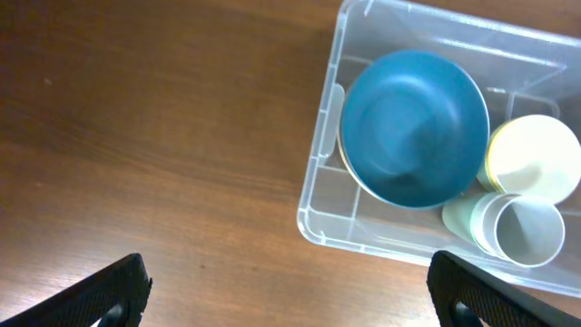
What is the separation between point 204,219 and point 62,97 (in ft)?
0.94

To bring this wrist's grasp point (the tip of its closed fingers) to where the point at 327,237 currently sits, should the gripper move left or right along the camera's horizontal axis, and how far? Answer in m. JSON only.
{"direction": "right", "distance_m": 0.039}

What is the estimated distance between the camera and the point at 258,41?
455 millimetres

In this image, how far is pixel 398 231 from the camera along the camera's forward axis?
44.6 cm

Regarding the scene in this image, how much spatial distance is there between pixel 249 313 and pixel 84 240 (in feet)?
0.89

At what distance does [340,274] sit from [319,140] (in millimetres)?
233

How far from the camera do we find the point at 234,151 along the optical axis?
0.45 m

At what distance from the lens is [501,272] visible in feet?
1.11

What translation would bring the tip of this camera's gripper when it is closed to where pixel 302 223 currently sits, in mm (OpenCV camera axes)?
(12, 29, 216)

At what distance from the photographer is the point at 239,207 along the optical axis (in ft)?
1.46

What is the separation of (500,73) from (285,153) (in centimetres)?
32.1

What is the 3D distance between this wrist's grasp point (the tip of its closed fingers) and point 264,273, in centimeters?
37.1

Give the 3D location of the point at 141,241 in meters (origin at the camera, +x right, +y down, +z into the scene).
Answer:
(-0.226, 0.115, 0.439)

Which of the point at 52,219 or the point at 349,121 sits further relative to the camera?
the point at 52,219

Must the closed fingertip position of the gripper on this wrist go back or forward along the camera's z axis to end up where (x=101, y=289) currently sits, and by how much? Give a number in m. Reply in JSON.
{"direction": "back", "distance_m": 0.023}

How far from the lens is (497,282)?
0.235ft

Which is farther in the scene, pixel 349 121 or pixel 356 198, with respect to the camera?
pixel 356 198

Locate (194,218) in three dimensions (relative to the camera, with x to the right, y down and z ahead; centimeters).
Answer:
(-14.6, 8.1, 44.2)

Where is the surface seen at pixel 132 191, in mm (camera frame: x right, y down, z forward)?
(-240, 41, 442)

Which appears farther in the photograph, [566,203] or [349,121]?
[566,203]

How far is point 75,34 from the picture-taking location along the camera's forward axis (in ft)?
1.48

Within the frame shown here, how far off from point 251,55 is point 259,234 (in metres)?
0.27

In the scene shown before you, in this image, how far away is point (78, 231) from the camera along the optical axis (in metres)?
0.44

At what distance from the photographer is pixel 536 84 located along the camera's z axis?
413 millimetres

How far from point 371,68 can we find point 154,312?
0.46 m
